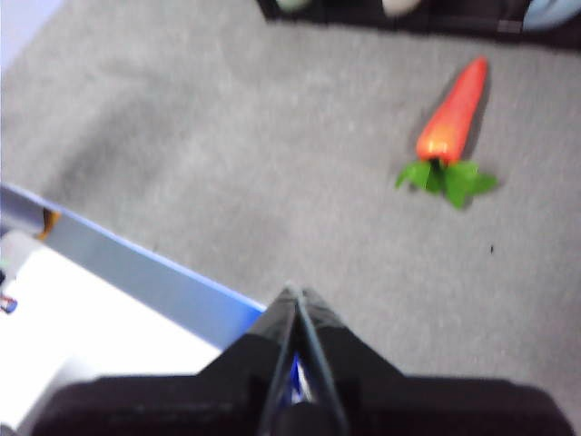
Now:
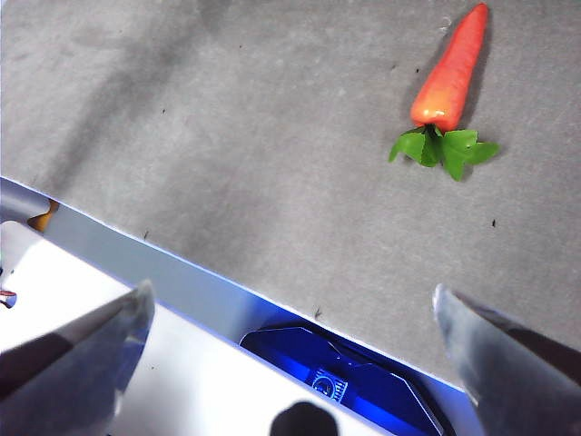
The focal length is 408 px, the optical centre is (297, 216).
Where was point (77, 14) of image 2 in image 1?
[105, 46]
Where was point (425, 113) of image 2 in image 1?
[429, 148]
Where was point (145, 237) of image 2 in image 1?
[154, 250]
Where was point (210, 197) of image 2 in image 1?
[221, 215]
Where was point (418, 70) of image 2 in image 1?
[423, 112]
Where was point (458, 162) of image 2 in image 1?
[460, 191]
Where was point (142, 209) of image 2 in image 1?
[153, 223]
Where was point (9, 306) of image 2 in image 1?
[8, 312]
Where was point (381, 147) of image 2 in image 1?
[387, 177]
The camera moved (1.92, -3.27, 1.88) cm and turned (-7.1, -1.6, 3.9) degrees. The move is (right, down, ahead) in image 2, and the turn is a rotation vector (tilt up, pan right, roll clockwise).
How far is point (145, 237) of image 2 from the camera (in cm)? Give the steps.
In image 1: (154, 250)
Lens distortion: small
Without the rotation = (154, 250) rotated by (7.1, 1.6, -3.9) degrees = (168, 208)
Disparity in y = 208 - 237 = -29 px
Pixels from centre = 208 - 216 = -8 px
Depth = (focal length · move down - pixels from centre · move ahead) / disparity = (408 · (-3.27) - (-8) · 1.88) / (-29) = (-1334.16 - (-15.04)) / (-29) = -1319.12 / (-29) = 45.5 cm
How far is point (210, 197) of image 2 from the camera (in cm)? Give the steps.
In image 1: (221, 215)
Lens distortion: small
Without the rotation = (221, 215) rotated by (7.1, 1.6, -3.9) degrees = (231, 169)
Disparity in y = 169 - 197 = -28 px
Pixels from centre = 169 - 216 = -47 px
Depth = (focal length · move down - pixels from centre · move ahead) / disparity = (408 · (-3.27) - (-47) · 1.88) / (-28) = (-1334.16 - (-88.36)) / (-28) = -1245.8 / (-28) = 44.5 cm
